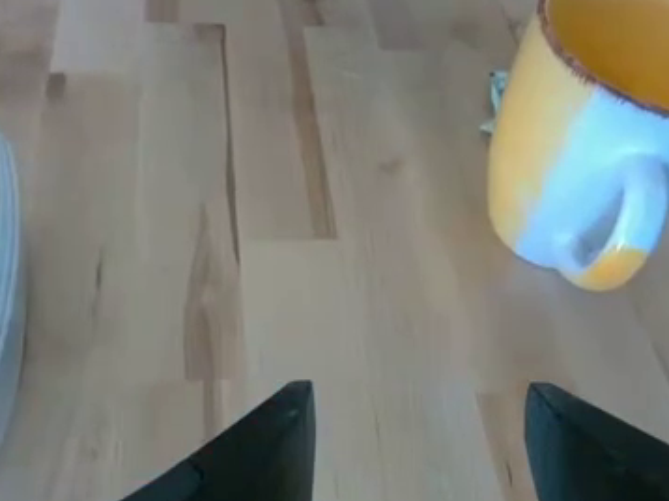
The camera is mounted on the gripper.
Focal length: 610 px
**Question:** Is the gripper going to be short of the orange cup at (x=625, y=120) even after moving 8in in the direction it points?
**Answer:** no

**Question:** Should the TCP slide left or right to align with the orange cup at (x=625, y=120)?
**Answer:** right

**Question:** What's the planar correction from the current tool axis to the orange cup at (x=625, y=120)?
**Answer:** 2.8in to the right and 1.7in up

